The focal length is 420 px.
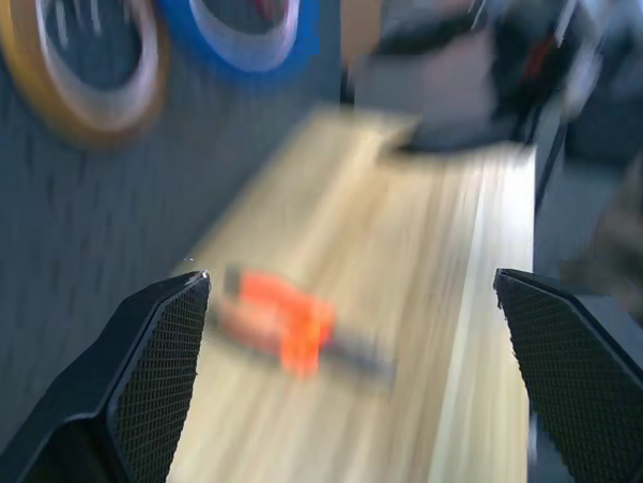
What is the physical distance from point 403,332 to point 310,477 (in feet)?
0.40

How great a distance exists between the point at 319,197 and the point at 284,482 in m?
0.27

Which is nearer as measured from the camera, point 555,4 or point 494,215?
point 555,4

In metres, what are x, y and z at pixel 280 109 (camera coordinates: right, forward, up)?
(-0.046, 0.481, 0.150)

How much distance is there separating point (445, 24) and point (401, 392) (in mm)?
240

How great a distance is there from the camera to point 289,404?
0.908 ft

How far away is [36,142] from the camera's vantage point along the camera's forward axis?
21.8 cm

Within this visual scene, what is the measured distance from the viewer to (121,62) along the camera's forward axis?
250 mm

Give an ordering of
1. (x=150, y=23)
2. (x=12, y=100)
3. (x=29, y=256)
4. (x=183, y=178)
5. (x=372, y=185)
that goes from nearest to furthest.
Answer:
1. (x=12, y=100)
2. (x=29, y=256)
3. (x=150, y=23)
4. (x=183, y=178)
5. (x=372, y=185)

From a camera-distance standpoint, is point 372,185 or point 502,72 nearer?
point 502,72

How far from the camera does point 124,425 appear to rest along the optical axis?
0.06 metres

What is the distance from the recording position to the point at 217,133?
0.37m

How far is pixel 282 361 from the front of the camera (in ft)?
0.98

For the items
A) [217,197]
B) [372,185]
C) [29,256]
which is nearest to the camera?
[29,256]

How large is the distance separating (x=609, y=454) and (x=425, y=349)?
0.817 ft

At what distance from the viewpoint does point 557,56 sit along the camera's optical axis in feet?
0.75

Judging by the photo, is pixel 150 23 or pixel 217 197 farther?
pixel 217 197

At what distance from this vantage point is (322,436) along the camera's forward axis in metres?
0.26

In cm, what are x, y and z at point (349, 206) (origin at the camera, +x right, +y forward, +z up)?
(2.8, 42.6, 3.6)

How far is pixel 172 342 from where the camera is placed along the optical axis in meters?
0.08

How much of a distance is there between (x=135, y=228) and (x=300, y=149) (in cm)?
24.6

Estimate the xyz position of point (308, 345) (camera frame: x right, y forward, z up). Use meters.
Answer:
(-0.009, 0.308, -0.076)

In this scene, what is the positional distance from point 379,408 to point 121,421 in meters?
0.24
